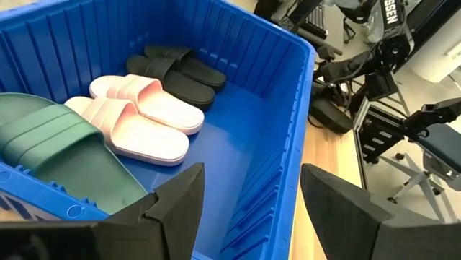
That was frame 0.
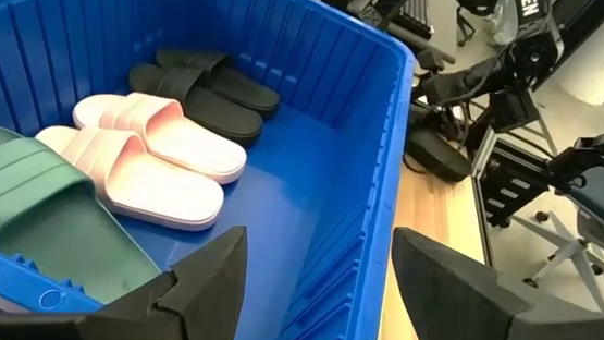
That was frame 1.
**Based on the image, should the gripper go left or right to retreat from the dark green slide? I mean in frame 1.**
Right

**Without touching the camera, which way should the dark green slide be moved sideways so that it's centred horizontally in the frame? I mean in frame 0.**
Right

